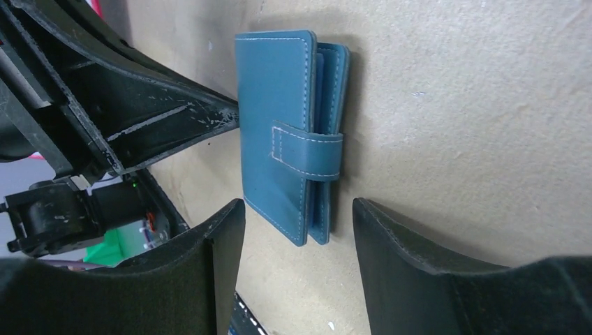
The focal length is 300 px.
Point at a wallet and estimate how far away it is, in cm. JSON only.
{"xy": [292, 69], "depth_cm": 13.3}
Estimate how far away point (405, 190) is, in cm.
13.0
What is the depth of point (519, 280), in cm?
4.0
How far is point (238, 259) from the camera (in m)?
0.129
